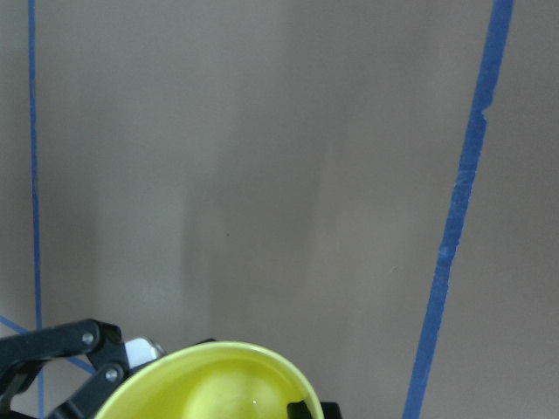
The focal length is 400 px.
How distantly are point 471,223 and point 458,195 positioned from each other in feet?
0.058

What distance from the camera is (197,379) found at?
17.3 cm

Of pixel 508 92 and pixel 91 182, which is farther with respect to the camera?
pixel 91 182

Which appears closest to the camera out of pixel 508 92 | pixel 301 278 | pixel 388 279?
pixel 508 92

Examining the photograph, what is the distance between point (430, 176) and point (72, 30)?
1.076 feet

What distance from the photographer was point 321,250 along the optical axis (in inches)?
10.91

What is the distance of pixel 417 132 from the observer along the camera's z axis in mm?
237

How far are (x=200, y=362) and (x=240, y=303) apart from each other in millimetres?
157

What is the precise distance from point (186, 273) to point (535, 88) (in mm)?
274

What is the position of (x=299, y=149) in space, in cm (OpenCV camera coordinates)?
(1.3, -4.0, 27.3)

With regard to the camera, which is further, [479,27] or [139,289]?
[139,289]

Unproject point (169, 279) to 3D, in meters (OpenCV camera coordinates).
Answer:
(-0.096, 0.062, 0.349)

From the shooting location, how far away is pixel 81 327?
167 millimetres

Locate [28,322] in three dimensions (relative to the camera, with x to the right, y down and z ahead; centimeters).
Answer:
(-29.0, 13.2, 46.4)

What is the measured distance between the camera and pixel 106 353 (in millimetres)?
167

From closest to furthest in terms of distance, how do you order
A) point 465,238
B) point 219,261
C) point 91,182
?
point 465,238, point 219,261, point 91,182

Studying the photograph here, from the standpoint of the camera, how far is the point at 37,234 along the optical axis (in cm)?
42.9

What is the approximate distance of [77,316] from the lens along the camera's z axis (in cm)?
41.9

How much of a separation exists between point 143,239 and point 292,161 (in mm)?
162

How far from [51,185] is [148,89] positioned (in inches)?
6.40

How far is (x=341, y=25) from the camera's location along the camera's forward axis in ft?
0.812

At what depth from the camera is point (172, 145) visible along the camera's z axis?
32.4 centimetres

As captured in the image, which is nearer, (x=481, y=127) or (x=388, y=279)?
(x=481, y=127)
